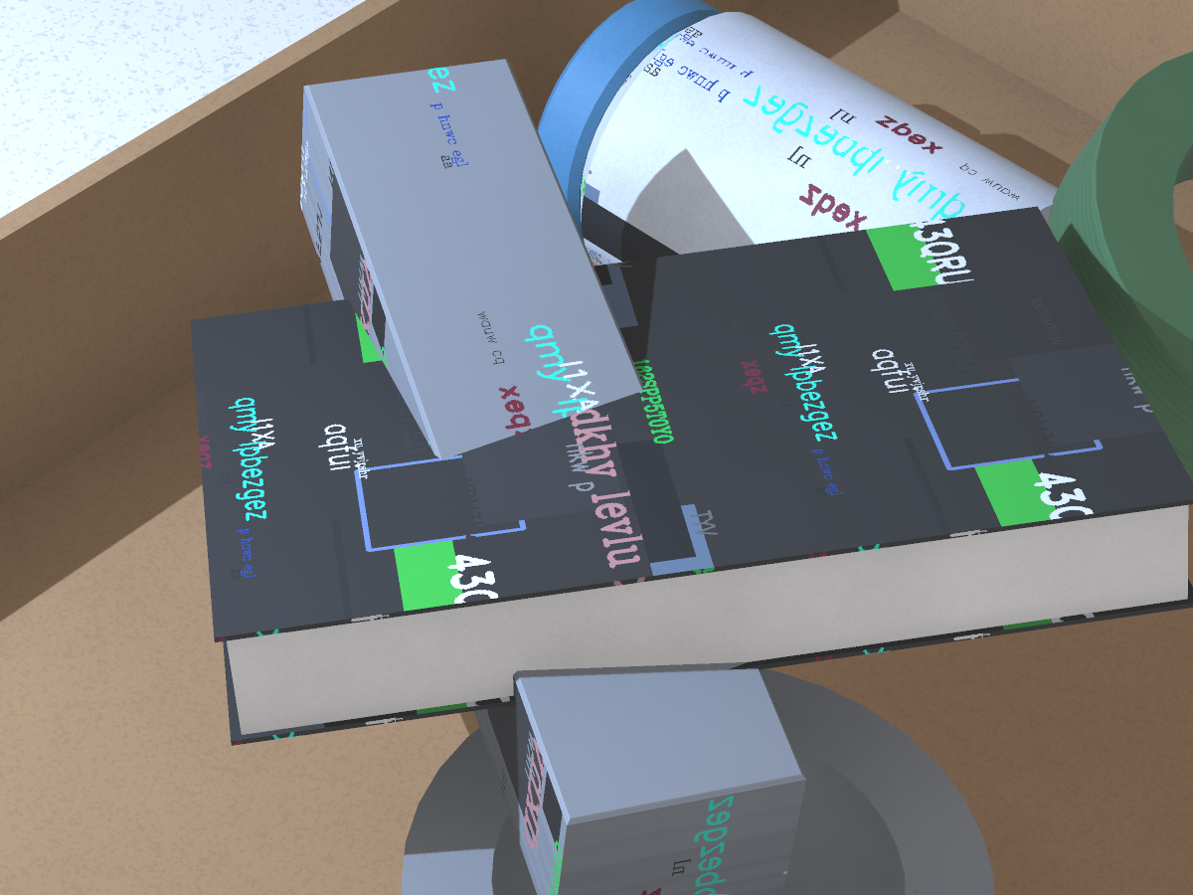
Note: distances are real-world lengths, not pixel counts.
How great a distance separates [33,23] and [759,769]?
1.225 feet

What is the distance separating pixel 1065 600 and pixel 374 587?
0.12m

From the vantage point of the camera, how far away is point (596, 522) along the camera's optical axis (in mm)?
635

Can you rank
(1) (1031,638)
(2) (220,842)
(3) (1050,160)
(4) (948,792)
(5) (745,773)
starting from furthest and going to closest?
1. (3) (1050,160)
2. (1) (1031,638)
3. (2) (220,842)
4. (4) (948,792)
5. (5) (745,773)

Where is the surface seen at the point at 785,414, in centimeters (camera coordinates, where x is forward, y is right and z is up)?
(66.4, 3.6, 0.6)

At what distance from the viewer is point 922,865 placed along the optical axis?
0.64 metres

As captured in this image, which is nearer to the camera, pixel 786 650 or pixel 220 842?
pixel 786 650

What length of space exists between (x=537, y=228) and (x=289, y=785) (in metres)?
0.12

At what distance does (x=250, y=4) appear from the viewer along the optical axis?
91.0 centimetres

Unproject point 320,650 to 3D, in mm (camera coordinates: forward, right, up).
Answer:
(618, -49, -36)

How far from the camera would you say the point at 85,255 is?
2.455 ft

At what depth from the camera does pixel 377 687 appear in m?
0.62

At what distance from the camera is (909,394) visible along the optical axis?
666 mm

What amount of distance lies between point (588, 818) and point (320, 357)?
13.5 centimetres

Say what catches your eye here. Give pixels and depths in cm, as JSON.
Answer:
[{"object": "box", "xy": [499, 360], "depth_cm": 67.8}]

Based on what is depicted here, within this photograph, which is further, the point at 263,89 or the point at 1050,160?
the point at 1050,160

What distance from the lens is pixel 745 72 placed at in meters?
0.78

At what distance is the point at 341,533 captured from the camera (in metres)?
0.64
